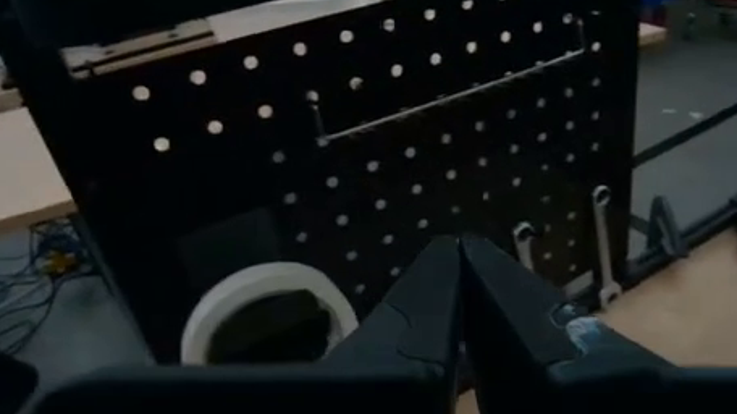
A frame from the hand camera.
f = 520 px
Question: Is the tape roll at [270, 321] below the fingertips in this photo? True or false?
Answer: true

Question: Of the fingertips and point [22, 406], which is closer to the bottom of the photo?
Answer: point [22, 406]

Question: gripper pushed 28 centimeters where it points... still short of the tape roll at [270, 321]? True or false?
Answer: false

